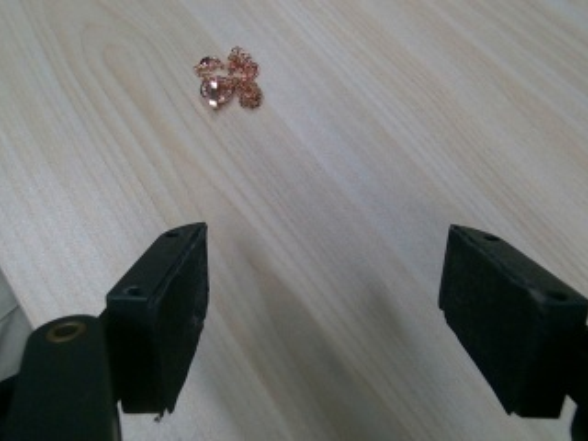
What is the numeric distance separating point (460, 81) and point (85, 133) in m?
0.141

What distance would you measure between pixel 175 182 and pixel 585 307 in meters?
0.118

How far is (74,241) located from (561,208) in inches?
6.58

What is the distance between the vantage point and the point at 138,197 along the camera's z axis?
0.136 m

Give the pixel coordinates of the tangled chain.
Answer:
(228, 79)

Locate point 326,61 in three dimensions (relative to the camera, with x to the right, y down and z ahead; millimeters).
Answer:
(12, -61, 154)

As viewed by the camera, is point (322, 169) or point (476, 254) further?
point (322, 169)

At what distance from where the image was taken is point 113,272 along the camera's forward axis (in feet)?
0.423

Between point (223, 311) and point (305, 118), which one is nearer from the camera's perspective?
point (223, 311)

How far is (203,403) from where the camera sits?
11.9 cm

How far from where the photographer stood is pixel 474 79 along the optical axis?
154mm

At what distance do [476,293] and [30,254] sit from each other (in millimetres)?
133

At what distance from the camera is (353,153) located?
0.471ft

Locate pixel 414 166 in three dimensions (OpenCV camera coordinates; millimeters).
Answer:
(43, -19, 143)

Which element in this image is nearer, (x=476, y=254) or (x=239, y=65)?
(x=476, y=254)

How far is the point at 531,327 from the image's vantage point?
0.066 m

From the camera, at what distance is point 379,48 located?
157 mm

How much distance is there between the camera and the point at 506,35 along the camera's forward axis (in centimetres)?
16.0
